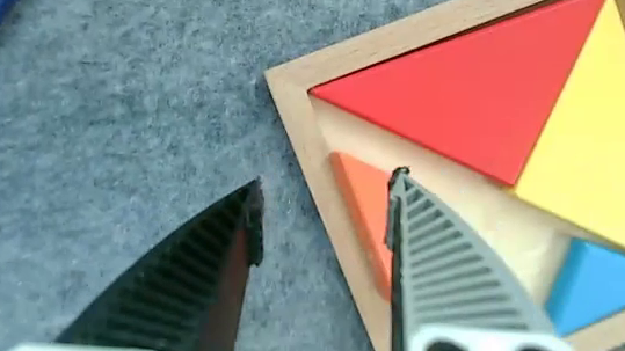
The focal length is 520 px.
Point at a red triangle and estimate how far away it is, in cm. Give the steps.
Pixel: (478, 90)
Endpoints: (457, 36), (509, 183)
Span in the image = √((509 - 457)² + (183 - 36)²) = 156 px
Real span ≈ 4.7 cm
Distance = focal length × real span / span in the image = 520 × 4.7 / 156 = 15.7 cm
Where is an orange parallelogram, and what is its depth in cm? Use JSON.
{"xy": [360, 195], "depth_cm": 15.6}
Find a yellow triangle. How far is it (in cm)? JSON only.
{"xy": [594, 154], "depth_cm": 16.0}
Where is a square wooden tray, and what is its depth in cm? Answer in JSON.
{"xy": [444, 15], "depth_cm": 15.8}
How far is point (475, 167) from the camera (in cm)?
15.8
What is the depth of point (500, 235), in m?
0.17
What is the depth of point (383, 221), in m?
0.16
